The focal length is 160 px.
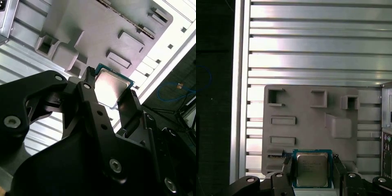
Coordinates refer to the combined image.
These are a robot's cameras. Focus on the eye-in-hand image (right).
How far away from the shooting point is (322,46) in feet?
1.249

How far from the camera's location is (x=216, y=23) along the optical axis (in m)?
1.290

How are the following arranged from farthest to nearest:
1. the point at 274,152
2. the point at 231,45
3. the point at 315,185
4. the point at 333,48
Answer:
the point at 231,45, the point at 333,48, the point at 274,152, the point at 315,185

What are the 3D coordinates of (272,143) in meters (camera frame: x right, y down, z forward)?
(-0.048, 0.101, 0.363)

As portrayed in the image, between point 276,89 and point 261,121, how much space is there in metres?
0.088

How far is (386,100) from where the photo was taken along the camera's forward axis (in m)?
0.357

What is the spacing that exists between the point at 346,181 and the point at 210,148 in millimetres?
1368

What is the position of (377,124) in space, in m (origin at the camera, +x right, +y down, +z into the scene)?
(0.196, 0.061, 0.368)

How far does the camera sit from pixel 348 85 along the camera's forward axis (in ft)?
1.225

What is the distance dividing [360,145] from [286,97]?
207 millimetres

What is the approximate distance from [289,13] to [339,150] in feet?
1.122

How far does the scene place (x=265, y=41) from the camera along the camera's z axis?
390 millimetres

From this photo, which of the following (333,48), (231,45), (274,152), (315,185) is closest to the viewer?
(315,185)

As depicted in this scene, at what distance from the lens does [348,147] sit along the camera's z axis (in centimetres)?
36.2

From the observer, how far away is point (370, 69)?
0.372 m

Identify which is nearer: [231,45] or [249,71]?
[249,71]

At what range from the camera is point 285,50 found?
1.266 ft

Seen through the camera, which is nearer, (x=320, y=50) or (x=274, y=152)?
(x=274, y=152)

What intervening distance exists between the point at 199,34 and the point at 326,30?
1272 millimetres

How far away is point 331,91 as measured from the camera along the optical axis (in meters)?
0.370

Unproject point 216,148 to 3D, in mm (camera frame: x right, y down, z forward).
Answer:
(-585, 379, 1244)

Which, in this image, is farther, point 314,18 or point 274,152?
point 314,18

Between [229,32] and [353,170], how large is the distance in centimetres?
131.1
